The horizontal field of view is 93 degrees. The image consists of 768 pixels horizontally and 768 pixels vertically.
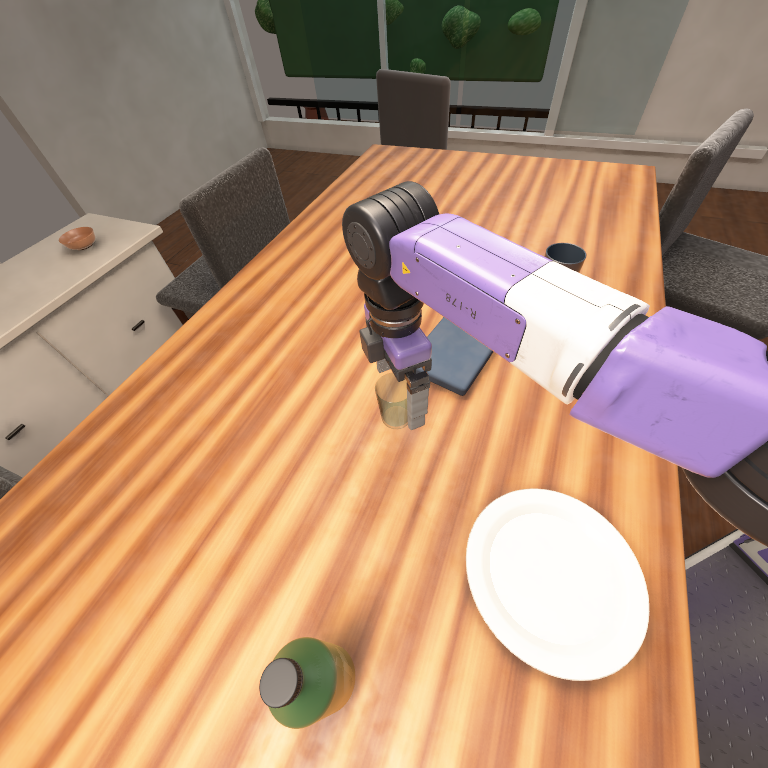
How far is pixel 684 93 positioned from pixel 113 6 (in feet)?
12.278

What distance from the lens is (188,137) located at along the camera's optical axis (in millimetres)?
3001

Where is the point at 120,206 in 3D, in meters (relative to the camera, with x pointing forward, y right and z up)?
(2.660, -1.931, 1.301)

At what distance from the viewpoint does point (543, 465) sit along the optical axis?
626mm

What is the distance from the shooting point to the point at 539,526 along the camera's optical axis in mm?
560

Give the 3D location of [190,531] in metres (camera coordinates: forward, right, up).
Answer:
(0.598, -0.319, -0.243)

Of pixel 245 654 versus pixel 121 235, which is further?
pixel 121 235

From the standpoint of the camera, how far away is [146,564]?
57.1 cm

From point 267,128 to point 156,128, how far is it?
125.9 centimetres

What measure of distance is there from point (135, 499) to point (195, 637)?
0.874 feet

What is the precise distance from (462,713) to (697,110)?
360.1 cm

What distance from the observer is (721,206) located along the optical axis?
8.292 ft

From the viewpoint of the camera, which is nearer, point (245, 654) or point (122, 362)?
point (245, 654)

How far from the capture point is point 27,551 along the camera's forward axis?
59.6 cm

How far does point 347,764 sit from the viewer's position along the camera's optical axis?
419mm

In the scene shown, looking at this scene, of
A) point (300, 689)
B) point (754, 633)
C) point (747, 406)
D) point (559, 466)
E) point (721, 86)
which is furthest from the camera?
point (721, 86)

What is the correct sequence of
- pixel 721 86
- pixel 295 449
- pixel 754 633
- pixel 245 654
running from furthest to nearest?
pixel 721 86 → pixel 754 633 → pixel 295 449 → pixel 245 654

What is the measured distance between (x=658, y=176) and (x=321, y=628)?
3687 mm

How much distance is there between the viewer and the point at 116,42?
2379 mm

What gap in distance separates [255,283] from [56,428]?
100.8 cm

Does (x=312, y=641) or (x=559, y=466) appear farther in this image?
(x=559, y=466)

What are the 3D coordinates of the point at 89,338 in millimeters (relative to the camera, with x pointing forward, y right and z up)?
(1359, -1103, 170)

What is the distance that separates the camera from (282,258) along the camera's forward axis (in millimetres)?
1083
